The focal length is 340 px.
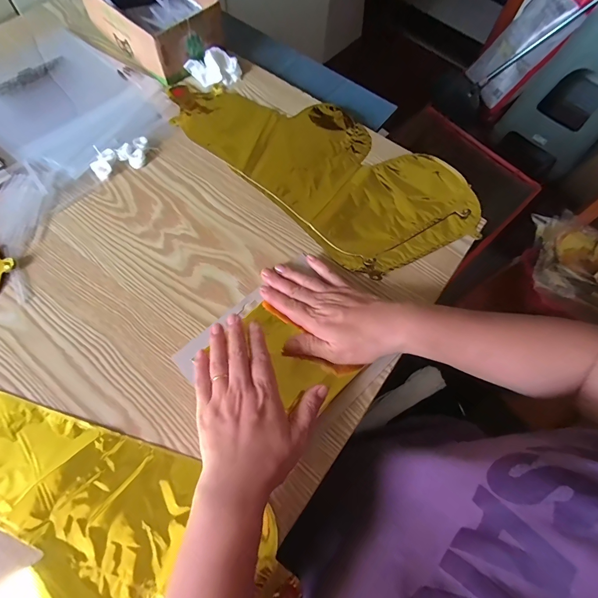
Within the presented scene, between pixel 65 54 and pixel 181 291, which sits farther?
pixel 65 54

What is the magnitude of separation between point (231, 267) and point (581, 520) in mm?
360

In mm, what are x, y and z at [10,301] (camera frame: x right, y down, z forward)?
(-321, 3, 379)

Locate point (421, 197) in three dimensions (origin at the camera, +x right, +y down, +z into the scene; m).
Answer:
(0.168, -0.140, 0.468)

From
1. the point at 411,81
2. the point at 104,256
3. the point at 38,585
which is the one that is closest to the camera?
the point at 38,585

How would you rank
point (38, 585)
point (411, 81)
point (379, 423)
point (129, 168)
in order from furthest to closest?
1. point (411, 81)
2. point (379, 423)
3. point (129, 168)
4. point (38, 585)

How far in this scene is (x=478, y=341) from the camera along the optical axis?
12.62 inches

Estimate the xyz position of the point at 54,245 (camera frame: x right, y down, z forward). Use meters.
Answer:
(-0.293, -0.064, 0.408)

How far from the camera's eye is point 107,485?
313 millimetres

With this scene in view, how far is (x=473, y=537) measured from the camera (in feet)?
0.680

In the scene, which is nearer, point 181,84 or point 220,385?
point 220,385

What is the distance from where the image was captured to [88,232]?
0.418 m

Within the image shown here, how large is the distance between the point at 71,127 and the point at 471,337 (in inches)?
22.97

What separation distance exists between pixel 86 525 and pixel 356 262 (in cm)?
37.3

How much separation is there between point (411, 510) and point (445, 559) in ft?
0.179

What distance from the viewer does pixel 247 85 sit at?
54.0cm

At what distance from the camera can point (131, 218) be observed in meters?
0.431

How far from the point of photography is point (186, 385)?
353 mm

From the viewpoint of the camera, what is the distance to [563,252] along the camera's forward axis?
75.5cm

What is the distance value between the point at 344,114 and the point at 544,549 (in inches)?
21.29

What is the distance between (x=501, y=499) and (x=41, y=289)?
472 millimetres

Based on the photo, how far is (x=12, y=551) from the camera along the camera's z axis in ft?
0.950
